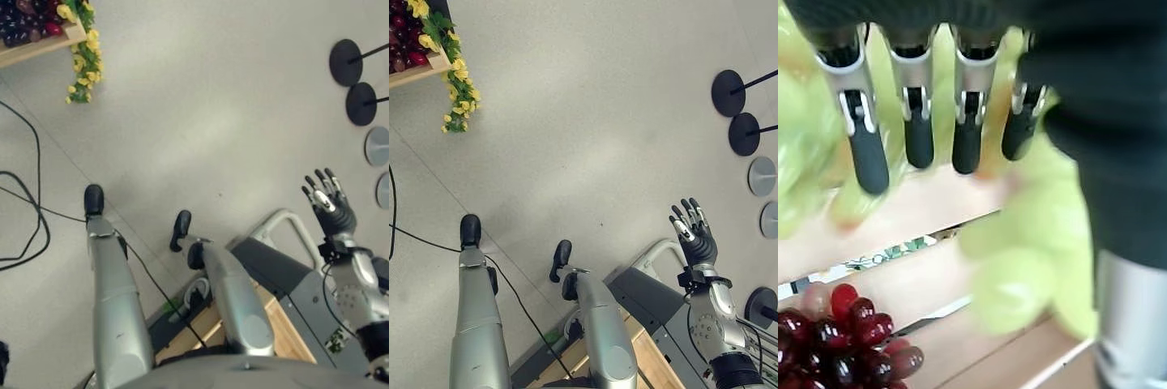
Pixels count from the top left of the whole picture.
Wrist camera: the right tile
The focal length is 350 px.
Input: Distance from camera: which is greater, the surface at (779, 251) or the surface at (1126, 268)?
Output: the surface at (779, 251)
Input: Would the surface at (1020, 113) be more than 40 cm from the camera in this shot?
Output: no
Input: Does the camera see the surface at (1087, 206) from a shorter distance than the surface at (956, 336)?
Output: yes
Input: Please report the distance between the lens and the surface at (1105, 179). Use centimetres.
Output: 6.7 cm
Input: How far away from the viewer does the surface at (944, 205) sit? Use centimetres.
Output: 37.4 cm
Input: how far the surface at (1126, 268) from the surface at (1020, 113)
Use centimetres.
Output: 9.4 cm
Input: Work out how far the surface at (944, 205) is from the surface at (1105, 179). Use centimetres.
Output: 31.2 cm
